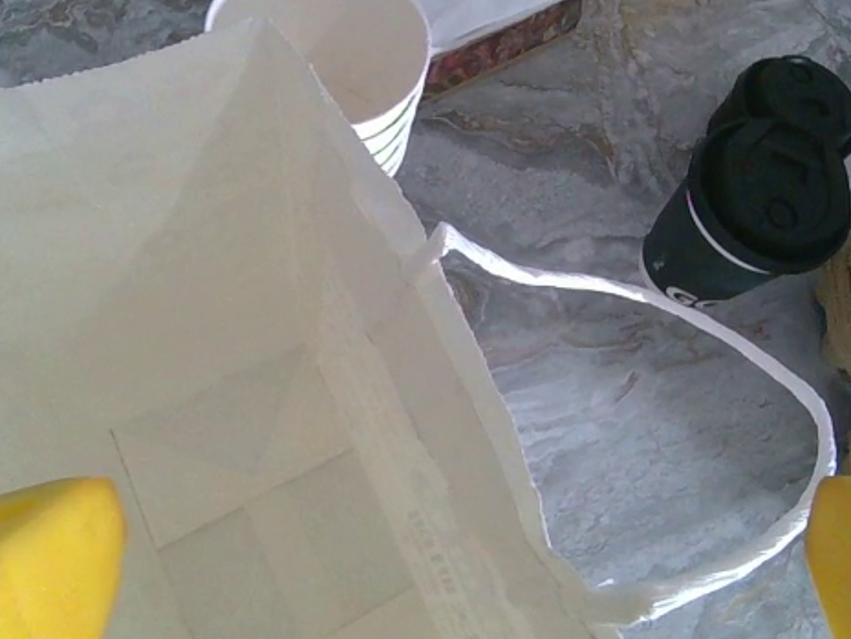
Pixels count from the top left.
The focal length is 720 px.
Input: Rotate the picture 90 degrees anticlockwise: which edge, top or bottom, is the black lid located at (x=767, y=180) now closer to? Format: JSON
Output: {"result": "top"}
Input: If the wrist turned the camera away from the black lid, would it be turning right or left? Format: JSON
Output: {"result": "left"}
Input: Which half of the frame is the better place to drop a tool that must not touch the part of the white paper bag located at (x=145, y=271), right or left? Format: JSON
Output: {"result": "right"}
